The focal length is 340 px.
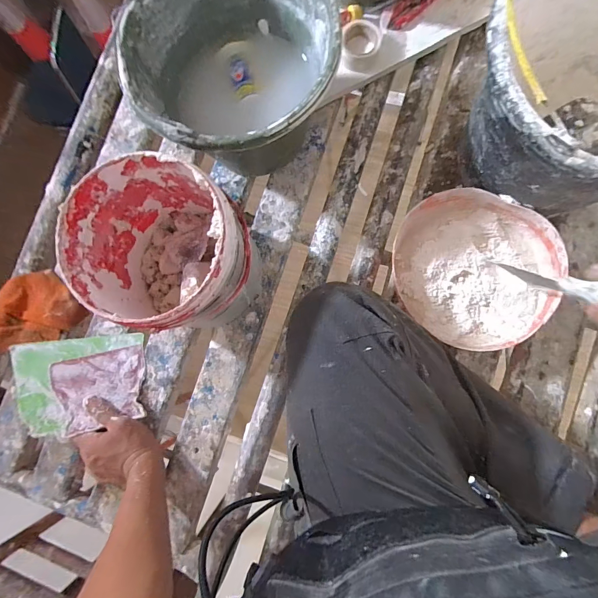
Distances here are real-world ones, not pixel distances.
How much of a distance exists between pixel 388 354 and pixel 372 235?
22.2 cm

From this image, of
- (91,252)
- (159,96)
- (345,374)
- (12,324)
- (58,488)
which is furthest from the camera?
(12,324)

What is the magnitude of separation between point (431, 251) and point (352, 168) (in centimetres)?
17.1

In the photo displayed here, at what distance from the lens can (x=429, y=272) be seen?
48.4 cm

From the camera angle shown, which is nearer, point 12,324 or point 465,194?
point 465,194

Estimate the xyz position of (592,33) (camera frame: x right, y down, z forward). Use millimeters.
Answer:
(358, -324, 421)

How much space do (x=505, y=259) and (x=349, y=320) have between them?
10.71 inches

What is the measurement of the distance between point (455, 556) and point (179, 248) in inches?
17.10

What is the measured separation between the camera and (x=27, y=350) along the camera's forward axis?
49.7 centimetres

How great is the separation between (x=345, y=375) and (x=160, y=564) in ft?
0.855

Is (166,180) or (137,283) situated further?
(137,283)

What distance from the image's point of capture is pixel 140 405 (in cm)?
50.5

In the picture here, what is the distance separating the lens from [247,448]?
49.1 cm

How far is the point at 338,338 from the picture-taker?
1.183 feet

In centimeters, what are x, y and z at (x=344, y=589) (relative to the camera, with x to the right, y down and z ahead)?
(2.9, 18.8, 22.3)

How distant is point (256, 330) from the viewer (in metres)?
0.517

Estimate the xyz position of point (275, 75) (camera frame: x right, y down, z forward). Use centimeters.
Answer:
(-3.3, -31.1, 48.0)

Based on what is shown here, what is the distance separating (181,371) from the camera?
522 millimetres

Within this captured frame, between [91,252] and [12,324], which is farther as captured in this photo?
[12,324]

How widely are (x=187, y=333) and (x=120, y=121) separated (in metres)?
0.378

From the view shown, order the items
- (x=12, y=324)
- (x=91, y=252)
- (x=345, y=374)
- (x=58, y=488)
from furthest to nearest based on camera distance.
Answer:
1. (x=12, y=324)
2. (x=58, y=488)
3. (x=91, y=252)
4. (x=345, y=374)

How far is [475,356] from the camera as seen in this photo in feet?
1.602

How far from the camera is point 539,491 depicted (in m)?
0.407
